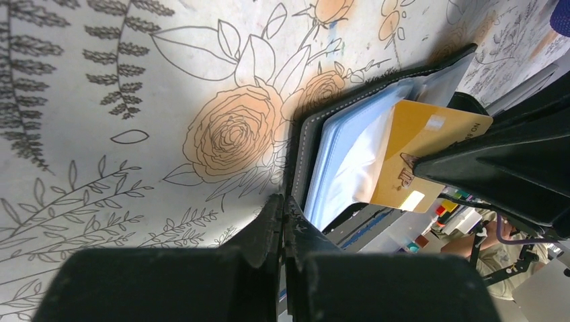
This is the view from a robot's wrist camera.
Query: How far does the surface at (509, 133) lie from the point of view of this shot?
Options: 151 mm | 594 mm | 299 mm | 76 mm
Result: 151 mm
Query: Let me know the depth of the surface at (166, 184).
Options: 67 mm | 97 mm | 142 mm
Result: 97 mm
Query: Can you estimate how far the surface at (392, 193) is from the surface at (258, 195)?
Options: 61 mm | 21 mm | 35 mm | 105 mm
Result: 105 mm
Query: camera to the surface at (268, 119) distance pls
Options: 110 mm | 203 mm | 376 mm
Result: 110 mm
Query: For the surface at (392, 193) and the surface at (258, 195), whose distance to the camera is larger?
Options: the surface at (258, 195) | the surface at (392, 193)
Result: the surface at (392, 193)
Query: the depth at the surface at (371, 152)?
Options: 169 mm | 346 mm
Result: 169 mm
Query: How far apart, point to point, are the surface at (371, 152) and the surface at (166, 184)?
Options: 116 mm | 63 mm | 34 mm | 18 mm
Result: 116 mm
Query: Camera-to-surface at (133, 152) range?
Options: 174 mm | 369 mm | 82 mm
Result: 82 mm
